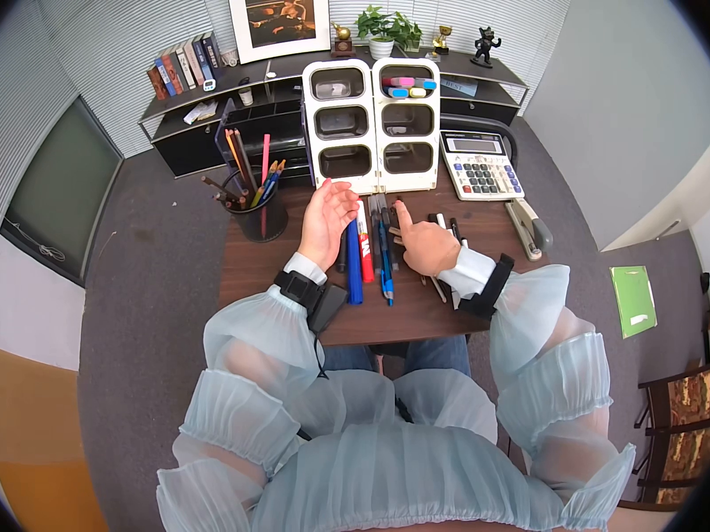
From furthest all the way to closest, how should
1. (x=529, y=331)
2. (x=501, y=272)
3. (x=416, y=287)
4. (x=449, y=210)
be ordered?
1. (x=449, y=210)
2. (x=416, y=287)
3. (x=501, y=272)
4. (x=529, y=331)

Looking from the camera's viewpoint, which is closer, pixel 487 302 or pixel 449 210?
pixel 487 302

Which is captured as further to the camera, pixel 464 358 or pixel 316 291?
pixel 464 358

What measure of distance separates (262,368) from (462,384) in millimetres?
412

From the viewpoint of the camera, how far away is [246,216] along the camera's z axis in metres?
0.399

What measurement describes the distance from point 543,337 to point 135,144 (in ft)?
7.579

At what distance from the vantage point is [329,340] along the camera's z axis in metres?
0.372

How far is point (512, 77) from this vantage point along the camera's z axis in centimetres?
106.7

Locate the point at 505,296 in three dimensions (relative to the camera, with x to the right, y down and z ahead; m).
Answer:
(0.173, 0.035, 0.278)

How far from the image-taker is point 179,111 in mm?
1093

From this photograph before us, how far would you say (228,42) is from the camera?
3.185 feet

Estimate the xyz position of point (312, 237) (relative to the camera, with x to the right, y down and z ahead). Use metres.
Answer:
(-0.055, -0.037, 0.346)

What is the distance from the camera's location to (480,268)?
29.6 centimetres

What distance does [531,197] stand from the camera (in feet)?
4.557

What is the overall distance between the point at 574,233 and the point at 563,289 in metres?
1.486

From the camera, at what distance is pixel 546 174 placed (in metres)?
1.431

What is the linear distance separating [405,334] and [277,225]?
26.7 cm

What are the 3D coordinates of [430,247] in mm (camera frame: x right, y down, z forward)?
(98, -24, 345)

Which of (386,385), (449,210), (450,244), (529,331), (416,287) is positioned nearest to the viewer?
(529,331)

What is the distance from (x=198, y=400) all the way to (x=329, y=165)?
416 mm

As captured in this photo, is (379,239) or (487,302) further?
(379,239)

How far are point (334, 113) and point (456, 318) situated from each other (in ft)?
1.346

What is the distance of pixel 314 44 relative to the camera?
104.0 centimetres
